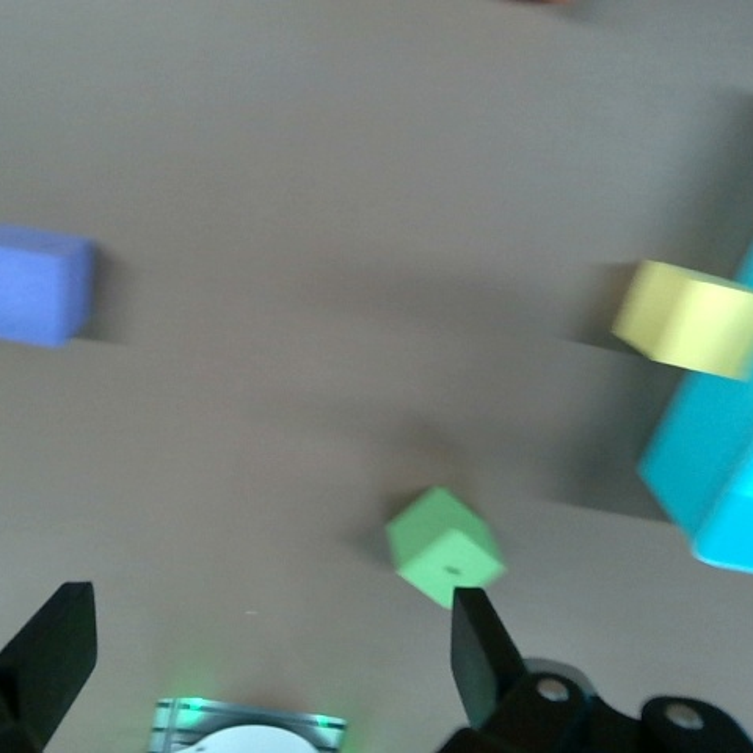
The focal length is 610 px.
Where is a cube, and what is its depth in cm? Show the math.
Position in the image: (689, 320)
Opposite edges: (682, 366), (712, 277)
Apparent size = sqrt((712 - 682)^2 + (366 - 277)^2) = 94 px
Physical size: about 6.2 cm
Depth = focal length * physical size / apparent size = 610 * 6.2 / 94 = 40.2 cm
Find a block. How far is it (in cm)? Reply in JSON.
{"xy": [24, 278], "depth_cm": 37.4}
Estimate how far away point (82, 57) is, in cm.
37.8
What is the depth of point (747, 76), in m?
0.400
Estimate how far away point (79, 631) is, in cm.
14.1
